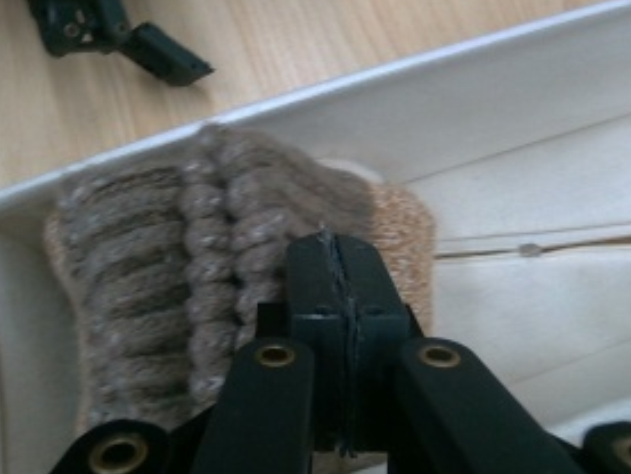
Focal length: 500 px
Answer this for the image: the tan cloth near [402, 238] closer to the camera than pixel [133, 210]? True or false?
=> false
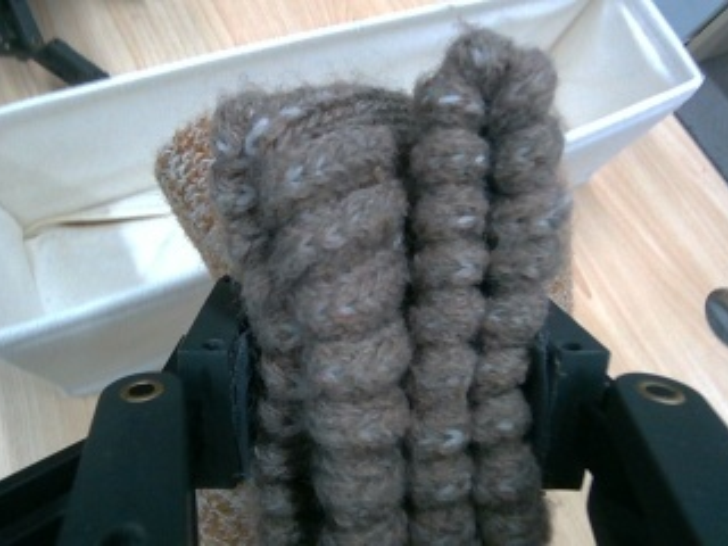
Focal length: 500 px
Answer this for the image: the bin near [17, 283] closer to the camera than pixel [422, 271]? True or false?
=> false
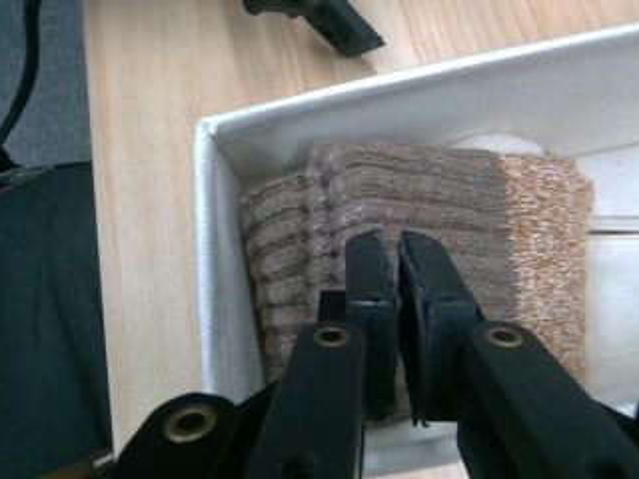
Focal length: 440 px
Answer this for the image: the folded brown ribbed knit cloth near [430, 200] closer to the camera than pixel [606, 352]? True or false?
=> true
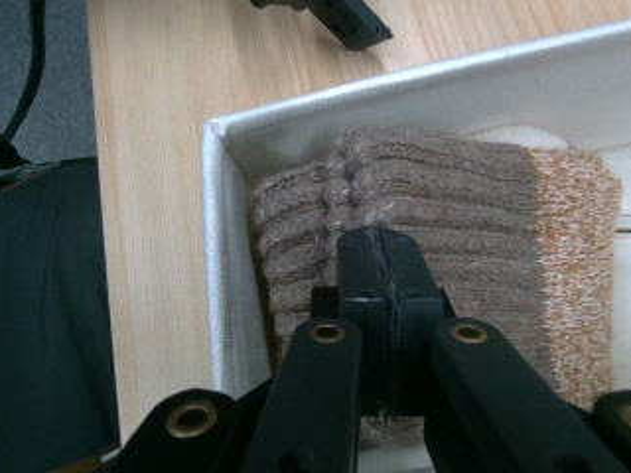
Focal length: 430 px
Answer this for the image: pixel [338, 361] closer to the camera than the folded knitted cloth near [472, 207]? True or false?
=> true
